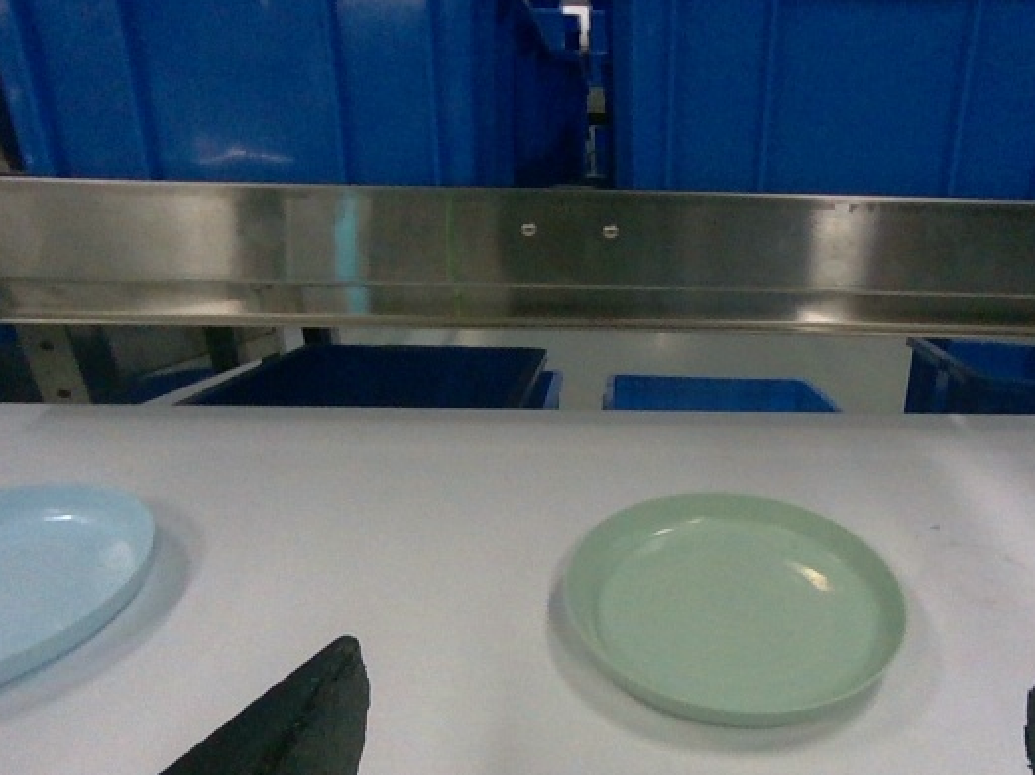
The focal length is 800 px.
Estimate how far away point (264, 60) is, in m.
0.52
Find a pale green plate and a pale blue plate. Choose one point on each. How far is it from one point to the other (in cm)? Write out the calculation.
Pale green plate: pixel (732, 605), depth ≈ 44.6 cm
Pale blue plate: pixel (38, 575), depth ≈ 44.9 cm
Difference across the image ≈ 39.5 cm
Depth difference = 44.9 − 44.6 = 0.3 cm
Total distance = √(difference across the image² + depth difference²) = √(39.5² + 0.3²) = 39.5 cm
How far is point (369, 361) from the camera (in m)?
1.13
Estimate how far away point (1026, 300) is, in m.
0.59
